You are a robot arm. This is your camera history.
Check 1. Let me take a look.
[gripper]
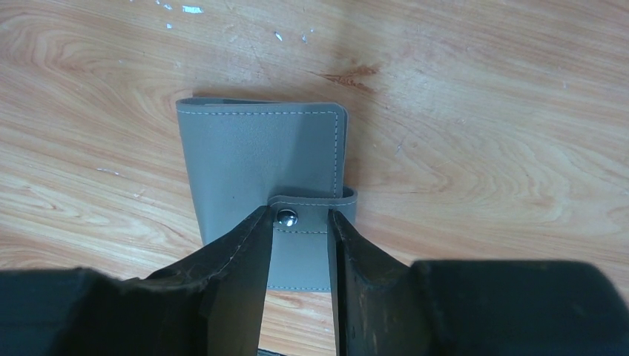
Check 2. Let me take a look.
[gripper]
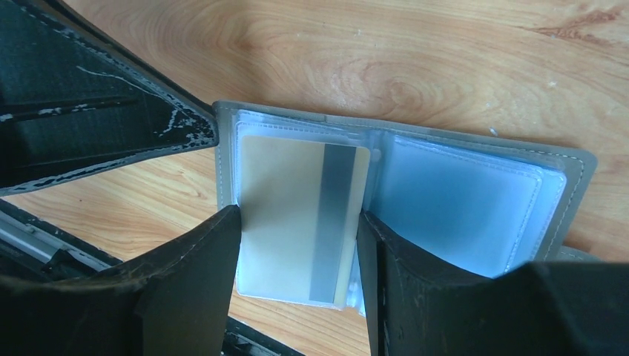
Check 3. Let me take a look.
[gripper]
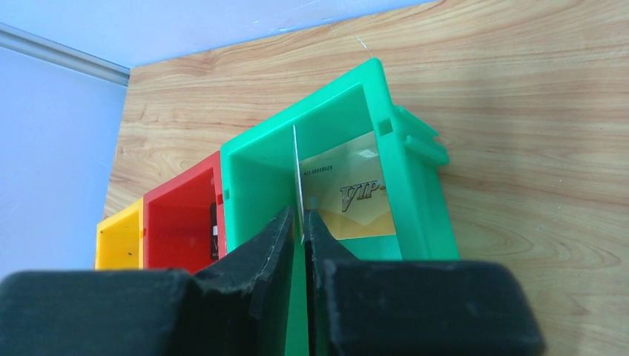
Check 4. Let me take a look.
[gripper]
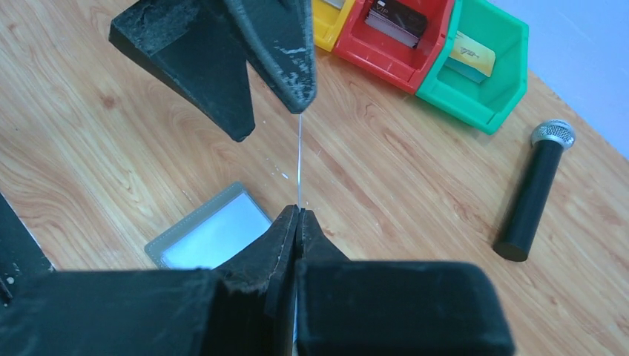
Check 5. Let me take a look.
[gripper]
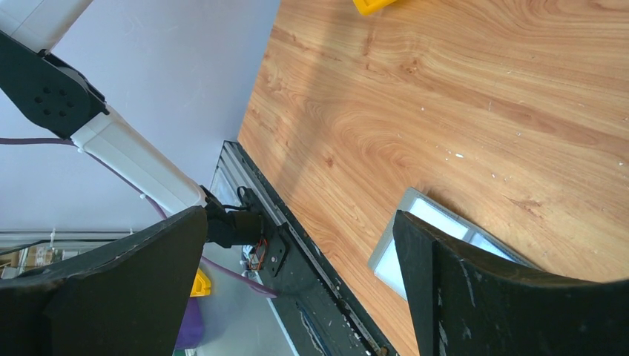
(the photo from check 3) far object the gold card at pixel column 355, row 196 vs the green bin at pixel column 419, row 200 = gold card
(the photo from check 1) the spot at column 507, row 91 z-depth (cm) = 13.3
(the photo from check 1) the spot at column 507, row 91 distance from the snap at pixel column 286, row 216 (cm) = 11.0
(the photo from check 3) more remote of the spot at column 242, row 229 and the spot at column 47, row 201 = spot at column 47, row 201
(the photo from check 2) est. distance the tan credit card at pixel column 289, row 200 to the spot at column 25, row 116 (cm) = 9.6
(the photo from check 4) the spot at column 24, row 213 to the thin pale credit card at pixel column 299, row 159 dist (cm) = 25.3
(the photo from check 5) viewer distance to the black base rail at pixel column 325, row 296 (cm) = 44.5
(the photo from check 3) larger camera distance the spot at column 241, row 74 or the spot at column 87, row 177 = spot at column 87, row 177
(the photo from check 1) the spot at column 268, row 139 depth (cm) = 13.8
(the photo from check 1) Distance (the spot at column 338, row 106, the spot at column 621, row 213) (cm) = 14.7
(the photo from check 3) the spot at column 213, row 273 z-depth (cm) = 7.7
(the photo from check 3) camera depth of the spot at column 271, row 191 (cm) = 22.0
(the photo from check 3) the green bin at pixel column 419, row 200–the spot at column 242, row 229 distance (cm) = 10.8
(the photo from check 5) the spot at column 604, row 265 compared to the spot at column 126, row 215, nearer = spot at column 604, row 265
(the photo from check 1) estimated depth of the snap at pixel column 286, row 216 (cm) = 15.0
